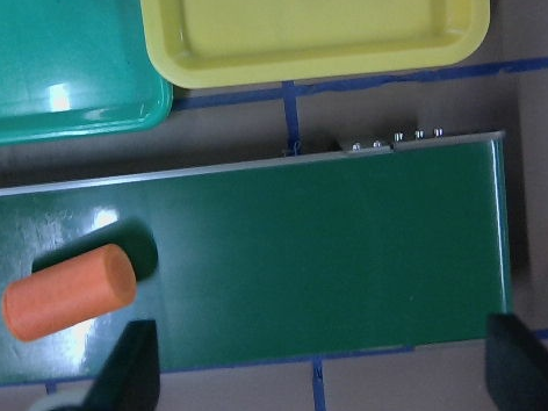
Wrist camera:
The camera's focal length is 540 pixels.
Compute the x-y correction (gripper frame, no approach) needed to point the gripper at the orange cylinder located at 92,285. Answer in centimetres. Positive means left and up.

(14, -7)

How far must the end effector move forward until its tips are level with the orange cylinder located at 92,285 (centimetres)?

21

